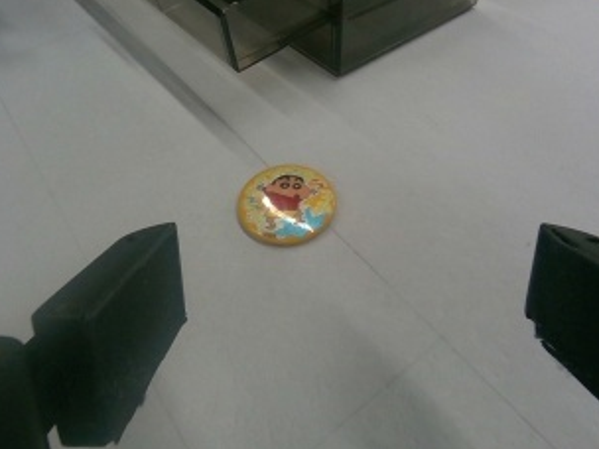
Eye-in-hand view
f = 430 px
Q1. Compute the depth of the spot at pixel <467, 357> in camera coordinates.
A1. About 153 millimeters.

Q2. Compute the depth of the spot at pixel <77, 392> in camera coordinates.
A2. About 66 millimeters.

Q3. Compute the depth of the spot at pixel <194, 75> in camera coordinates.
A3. About 264 millimeters.

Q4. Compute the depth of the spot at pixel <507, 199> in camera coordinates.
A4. About 194 millimeters.

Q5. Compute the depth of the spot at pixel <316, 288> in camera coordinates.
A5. About 172 millimeters.

